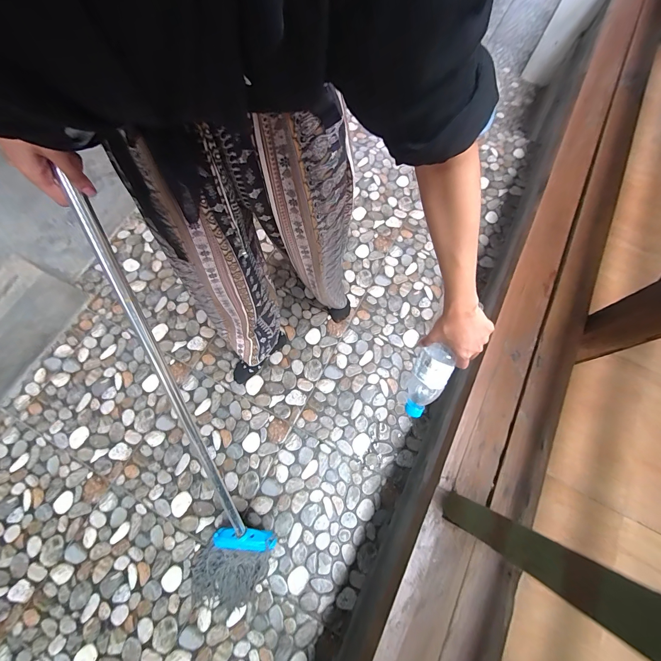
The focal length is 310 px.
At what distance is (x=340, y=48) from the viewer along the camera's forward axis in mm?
176

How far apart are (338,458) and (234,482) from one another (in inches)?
12.49

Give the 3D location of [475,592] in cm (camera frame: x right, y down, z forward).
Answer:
(28.1, 51.1, 59.5)

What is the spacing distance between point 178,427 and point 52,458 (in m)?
0.39

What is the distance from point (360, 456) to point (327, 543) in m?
0.25

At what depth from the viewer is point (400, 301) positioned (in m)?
1.13

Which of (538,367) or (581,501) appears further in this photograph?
(581,501)

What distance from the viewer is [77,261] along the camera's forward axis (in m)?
1.12

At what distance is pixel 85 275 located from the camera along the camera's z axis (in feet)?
3.73

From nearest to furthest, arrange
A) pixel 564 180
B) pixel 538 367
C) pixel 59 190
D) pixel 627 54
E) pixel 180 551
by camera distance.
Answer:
pixel 59 190
pixel 538 367
pixel 180 551
pixel 564 180
pixel 627 54

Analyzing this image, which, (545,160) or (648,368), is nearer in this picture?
(648,368)

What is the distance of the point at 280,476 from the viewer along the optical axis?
92.4 cm

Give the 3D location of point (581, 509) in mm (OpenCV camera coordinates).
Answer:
(726, 517, 882)

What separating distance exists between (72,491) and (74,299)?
63.6cm

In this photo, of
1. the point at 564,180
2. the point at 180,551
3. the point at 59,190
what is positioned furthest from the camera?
the point at 564,180

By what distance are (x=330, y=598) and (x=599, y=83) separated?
188.8cm

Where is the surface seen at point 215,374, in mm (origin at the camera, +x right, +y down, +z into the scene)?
(-391, 148, 1035)

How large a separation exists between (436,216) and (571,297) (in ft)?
2.41

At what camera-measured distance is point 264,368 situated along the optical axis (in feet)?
3.41

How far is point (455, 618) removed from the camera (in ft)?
1.91

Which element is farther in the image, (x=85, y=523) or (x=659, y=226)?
(x=659, y=226)

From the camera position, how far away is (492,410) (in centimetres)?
72.7

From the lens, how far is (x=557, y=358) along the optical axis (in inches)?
30.16
